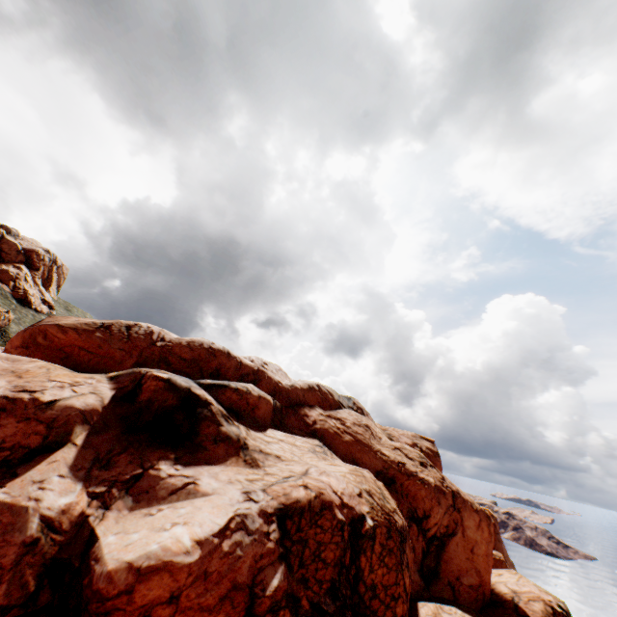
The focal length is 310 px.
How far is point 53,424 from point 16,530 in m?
5.63

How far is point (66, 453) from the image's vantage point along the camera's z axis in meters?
15.0

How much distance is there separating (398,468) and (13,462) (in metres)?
27.2

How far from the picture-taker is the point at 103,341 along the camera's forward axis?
85.0ft

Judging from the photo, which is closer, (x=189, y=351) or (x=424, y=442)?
(x=189, y=351)

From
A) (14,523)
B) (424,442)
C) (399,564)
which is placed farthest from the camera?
(424,442)

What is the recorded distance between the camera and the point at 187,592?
424 inches

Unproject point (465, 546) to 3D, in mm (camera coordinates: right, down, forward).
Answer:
(14861, 22544, 29266)

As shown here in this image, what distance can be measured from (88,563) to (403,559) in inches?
581

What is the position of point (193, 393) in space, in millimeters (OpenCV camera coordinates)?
(-8163, 6045, 21859)

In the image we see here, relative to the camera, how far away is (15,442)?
14961 millimetres

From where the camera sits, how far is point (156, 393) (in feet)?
68.1

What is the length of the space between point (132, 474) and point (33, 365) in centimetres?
1067

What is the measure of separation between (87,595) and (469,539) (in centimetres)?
3260

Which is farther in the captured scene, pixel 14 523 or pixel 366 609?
pixel 366 609

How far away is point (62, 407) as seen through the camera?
16.7 metres

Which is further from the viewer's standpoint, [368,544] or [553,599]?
[553,599]

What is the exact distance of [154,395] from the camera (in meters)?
20.8

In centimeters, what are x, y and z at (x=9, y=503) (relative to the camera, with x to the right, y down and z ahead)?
(-1153, 752, 1188)

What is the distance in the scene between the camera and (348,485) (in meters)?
18.1

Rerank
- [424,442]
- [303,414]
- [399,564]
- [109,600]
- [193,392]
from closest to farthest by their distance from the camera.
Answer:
[109,600]
[399,564]
[193,392]
[303,414]
[424,442]

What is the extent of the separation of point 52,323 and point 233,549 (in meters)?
24.5

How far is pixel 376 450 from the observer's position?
29500 mm
